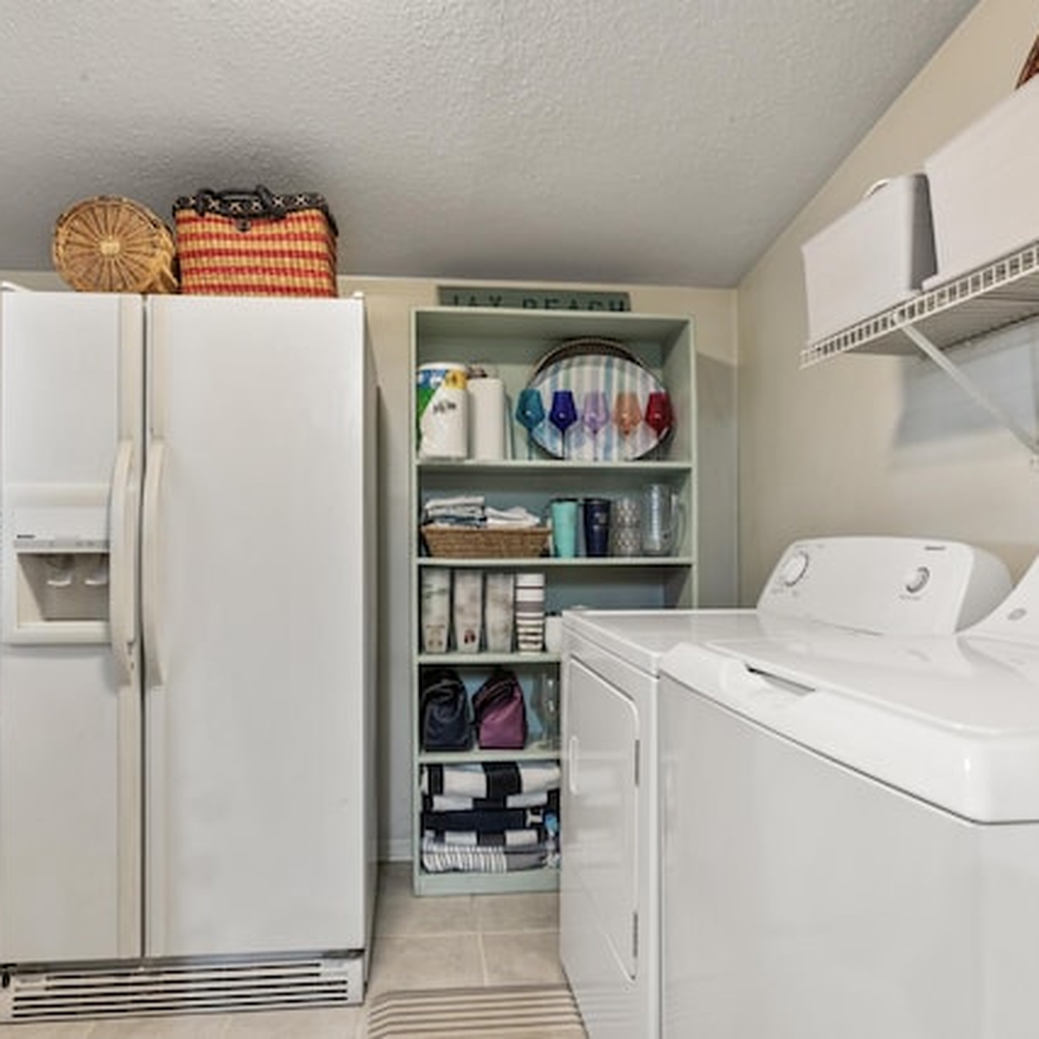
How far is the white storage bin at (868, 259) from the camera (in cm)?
128.7
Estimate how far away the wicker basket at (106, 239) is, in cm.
177.3
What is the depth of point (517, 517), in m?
2.355
